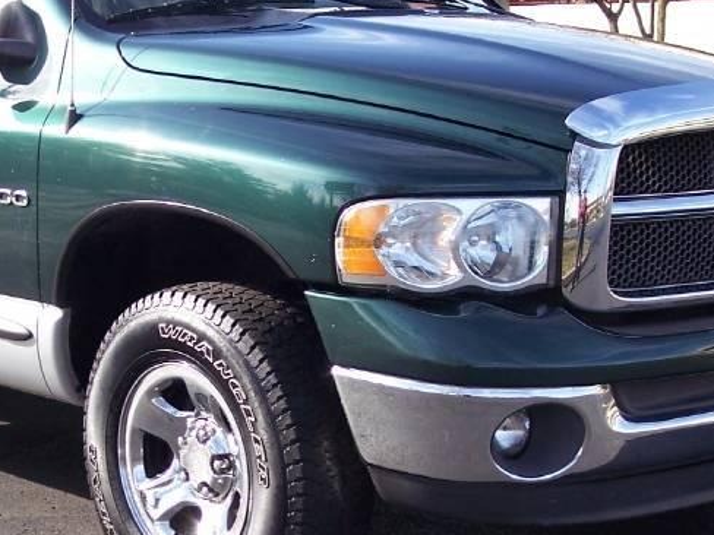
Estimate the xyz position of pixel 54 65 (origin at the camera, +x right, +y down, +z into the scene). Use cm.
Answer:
(-83, -56, 396)

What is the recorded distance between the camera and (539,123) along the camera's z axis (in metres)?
3.28

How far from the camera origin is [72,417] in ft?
19.0

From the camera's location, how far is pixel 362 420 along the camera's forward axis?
3.25 metres

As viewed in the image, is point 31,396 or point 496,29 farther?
point 31,396

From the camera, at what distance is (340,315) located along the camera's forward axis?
128 inches

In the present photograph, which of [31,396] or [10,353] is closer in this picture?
[10,353]

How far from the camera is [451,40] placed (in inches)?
153

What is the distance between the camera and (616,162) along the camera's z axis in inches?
128

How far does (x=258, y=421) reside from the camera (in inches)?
133

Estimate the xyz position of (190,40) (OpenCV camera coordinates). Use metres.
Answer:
(-0.44, -0.61, 3.85)

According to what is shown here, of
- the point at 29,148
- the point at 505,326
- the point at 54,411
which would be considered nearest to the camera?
the point at 505,326

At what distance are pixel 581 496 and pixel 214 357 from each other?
0.90 metres

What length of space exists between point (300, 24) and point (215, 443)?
1224mm

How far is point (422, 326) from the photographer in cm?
315

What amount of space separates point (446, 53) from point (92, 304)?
1.21m

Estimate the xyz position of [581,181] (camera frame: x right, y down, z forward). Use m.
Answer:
(0.48, -0.19, 3.22)

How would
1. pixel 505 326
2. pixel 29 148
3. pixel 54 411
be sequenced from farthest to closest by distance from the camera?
pixel 54 411
pixel 29 148
pixel 505 326

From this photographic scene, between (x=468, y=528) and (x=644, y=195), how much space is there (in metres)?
1.57

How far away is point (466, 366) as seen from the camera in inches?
123

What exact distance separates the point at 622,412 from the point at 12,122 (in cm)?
186

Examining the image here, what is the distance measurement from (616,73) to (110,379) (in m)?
1.48

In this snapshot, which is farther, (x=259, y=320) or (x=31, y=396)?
(x=31, y=396)
